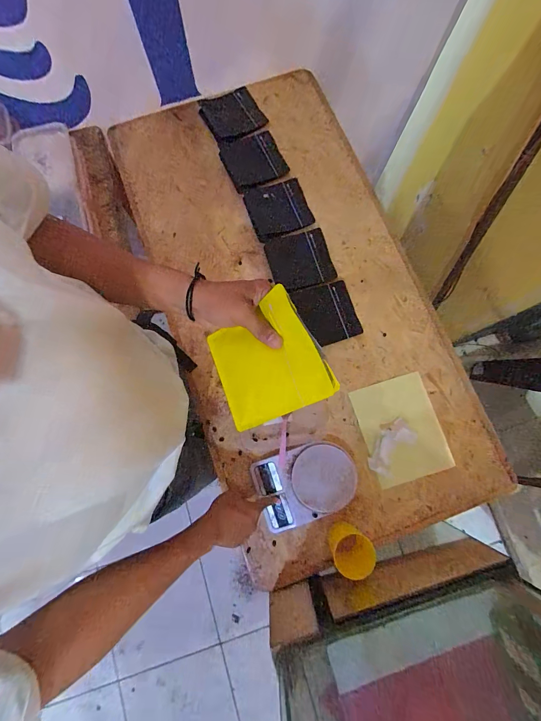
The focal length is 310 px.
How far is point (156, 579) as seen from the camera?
1.352 ft

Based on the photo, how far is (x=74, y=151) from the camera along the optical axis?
2.380 ft

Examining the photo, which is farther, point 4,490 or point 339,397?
point 339,397

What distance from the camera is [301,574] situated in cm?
60.4

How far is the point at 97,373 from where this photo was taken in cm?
28.1

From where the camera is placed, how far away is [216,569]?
4.095 ft

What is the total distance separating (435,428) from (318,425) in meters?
0.24

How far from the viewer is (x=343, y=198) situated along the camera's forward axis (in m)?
0.78

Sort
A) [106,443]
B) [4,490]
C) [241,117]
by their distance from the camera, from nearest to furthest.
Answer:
[4,490] < [106,443] < [241,117]

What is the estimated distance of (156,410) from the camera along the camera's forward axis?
0.34 m

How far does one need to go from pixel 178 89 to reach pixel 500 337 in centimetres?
150.5

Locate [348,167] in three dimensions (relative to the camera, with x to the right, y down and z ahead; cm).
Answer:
(19.9, -49.4, 78.9)

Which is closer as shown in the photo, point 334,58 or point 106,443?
point 106,443

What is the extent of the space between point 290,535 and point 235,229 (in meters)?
0.69

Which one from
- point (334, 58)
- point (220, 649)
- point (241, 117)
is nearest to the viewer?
point (241, 117)

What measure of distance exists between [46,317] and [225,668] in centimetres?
160.7

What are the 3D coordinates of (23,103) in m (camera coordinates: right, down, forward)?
(-0.566, -0.590, 0.707)

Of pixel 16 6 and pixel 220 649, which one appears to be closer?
pixel 16 6

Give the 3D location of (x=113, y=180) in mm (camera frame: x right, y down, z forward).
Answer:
(-398, -458, 784)

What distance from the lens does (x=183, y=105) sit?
2.658 feet

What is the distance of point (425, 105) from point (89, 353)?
1400 millimetres

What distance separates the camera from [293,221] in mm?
750

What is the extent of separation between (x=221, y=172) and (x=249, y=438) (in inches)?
25.52
